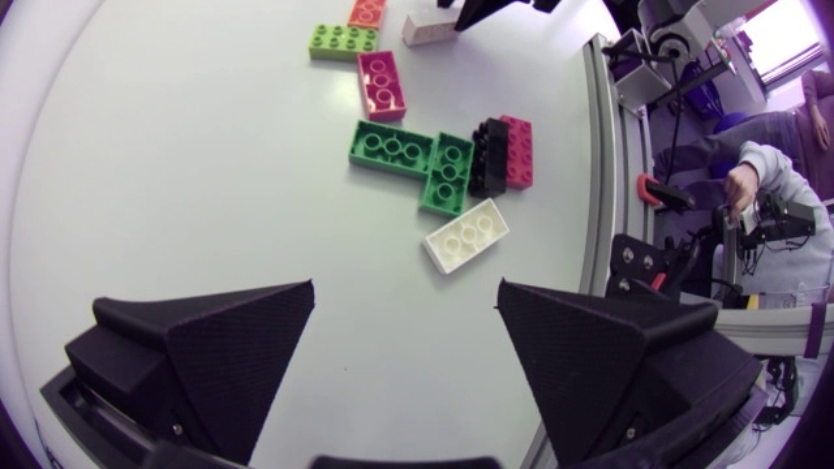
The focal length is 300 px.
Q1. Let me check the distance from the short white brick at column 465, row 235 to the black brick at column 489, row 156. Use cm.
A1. 6.5 cm

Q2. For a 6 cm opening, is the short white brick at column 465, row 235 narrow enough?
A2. yep

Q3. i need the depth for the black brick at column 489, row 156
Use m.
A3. 0.226 m

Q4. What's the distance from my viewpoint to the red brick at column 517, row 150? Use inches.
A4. 9.6 in

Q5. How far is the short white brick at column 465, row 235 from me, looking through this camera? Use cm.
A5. 22.6 cm

